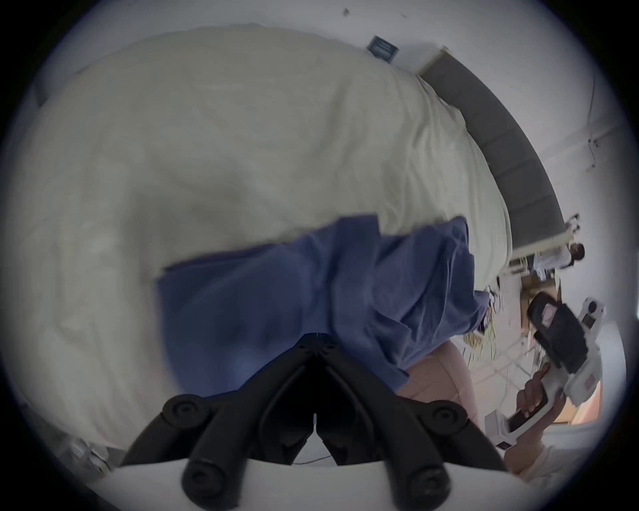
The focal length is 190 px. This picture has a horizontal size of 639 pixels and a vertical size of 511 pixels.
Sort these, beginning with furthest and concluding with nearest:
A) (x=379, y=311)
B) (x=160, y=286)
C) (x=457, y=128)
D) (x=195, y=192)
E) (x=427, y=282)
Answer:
(x=457, y=128) > (x=427, y=282) > (x=379, y=311) > (x=195, y=192) > (x=160, y=286)

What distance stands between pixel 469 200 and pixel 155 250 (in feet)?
2.06

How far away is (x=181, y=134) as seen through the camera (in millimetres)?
137

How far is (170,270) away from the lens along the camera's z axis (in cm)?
11.8

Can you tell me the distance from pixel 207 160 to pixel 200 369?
18.7 cm

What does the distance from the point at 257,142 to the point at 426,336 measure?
0.29 m

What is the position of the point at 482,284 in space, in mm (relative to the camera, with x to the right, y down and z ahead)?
(404, 70, 351)

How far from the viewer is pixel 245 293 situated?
0.14 metres

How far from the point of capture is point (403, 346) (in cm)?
16.7

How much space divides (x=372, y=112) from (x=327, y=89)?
9.6 cm

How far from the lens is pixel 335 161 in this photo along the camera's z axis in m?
0.21

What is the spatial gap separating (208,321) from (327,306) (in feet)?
0.33

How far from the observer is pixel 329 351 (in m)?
0.08

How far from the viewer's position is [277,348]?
5.47 inches

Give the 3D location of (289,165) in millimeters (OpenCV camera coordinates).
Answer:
(-33, -96, 184)

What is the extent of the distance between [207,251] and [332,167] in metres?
0.16

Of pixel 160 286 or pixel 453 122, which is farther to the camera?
pixel 453 122

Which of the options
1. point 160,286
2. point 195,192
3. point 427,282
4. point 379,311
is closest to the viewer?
point 160,286

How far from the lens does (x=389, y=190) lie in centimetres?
24.4

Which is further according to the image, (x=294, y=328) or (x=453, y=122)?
(x=453, y=122)

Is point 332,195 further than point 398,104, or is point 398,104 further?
point 398,104

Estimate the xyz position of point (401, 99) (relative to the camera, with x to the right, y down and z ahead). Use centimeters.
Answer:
(23.1, -44.1, 37.6)

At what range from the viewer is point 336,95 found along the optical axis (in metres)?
0.25
